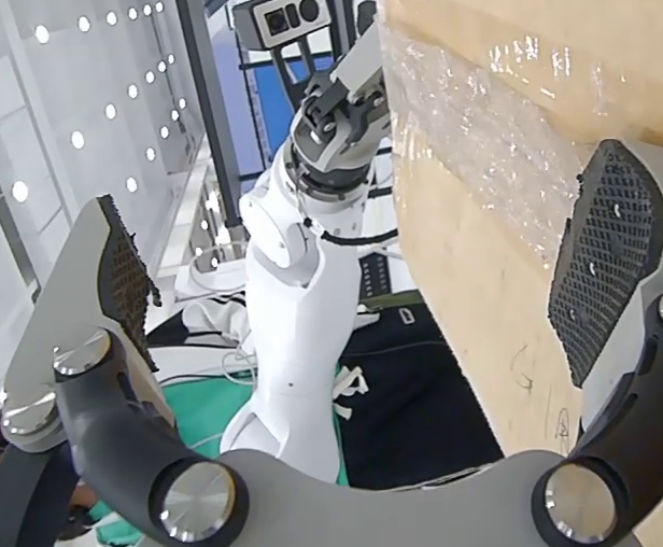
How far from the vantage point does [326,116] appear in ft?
1.070

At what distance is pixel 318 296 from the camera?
466 mm

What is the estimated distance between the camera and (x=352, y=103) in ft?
1.060

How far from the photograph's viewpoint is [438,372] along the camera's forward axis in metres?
0.904

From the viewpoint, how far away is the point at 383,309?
0.967 m

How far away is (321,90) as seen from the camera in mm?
325

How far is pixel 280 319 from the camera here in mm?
498
